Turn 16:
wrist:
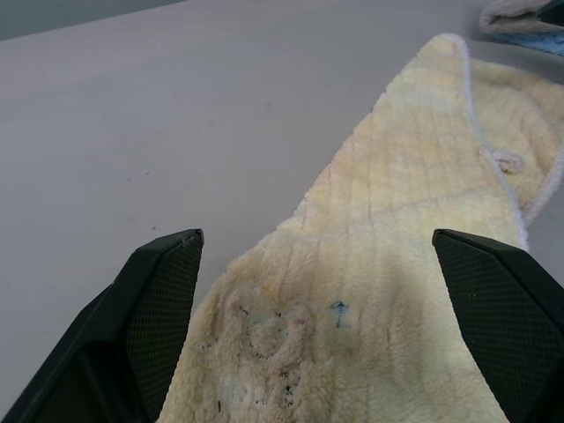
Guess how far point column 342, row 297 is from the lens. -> 15.5cm.
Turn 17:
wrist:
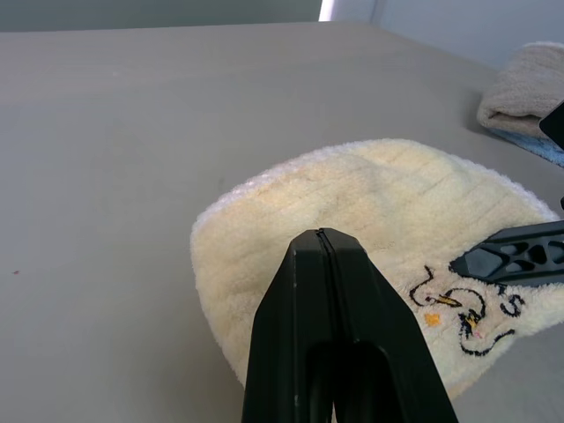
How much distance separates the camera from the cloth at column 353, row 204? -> 14.2cm.
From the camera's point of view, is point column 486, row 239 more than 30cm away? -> No.
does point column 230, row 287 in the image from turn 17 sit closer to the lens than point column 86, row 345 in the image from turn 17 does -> Yes.
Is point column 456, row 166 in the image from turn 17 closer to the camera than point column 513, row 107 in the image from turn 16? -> Yes.
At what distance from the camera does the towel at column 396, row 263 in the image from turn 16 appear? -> 17.0cm.
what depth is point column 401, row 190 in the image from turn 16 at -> 21.5cm.
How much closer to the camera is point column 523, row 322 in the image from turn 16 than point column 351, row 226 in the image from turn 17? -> 7.2cm.
